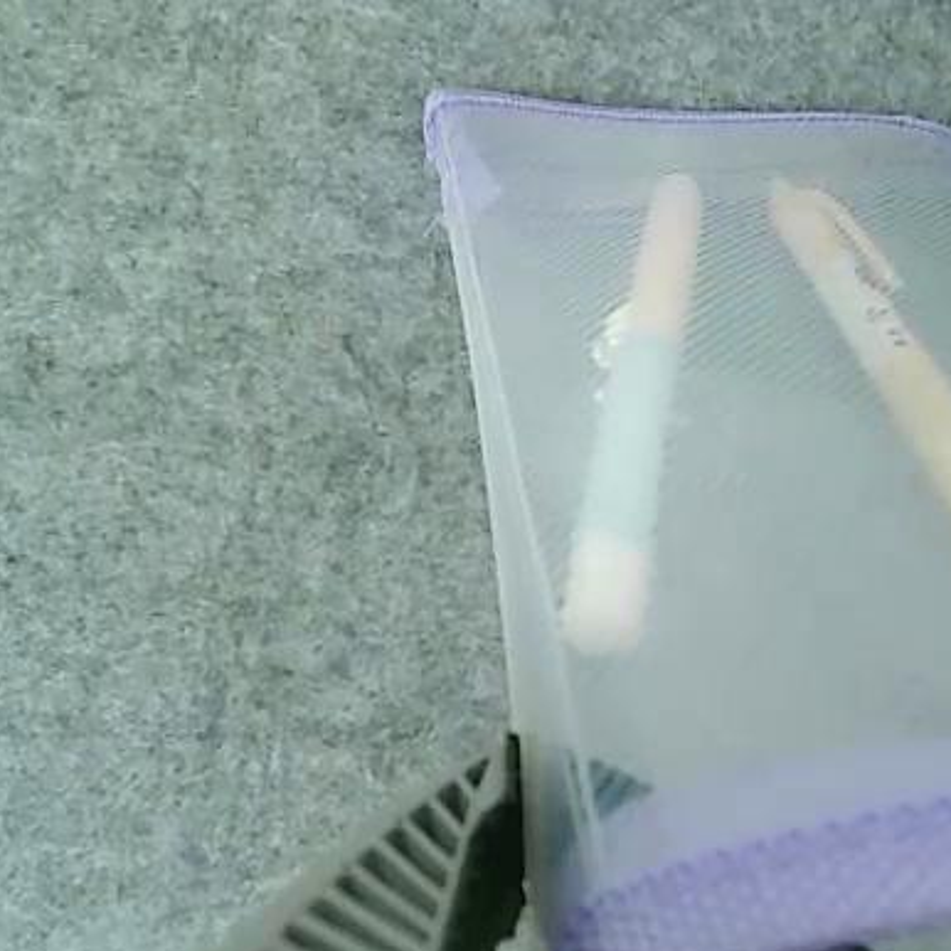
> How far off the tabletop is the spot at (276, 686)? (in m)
It's 0.000 m up.
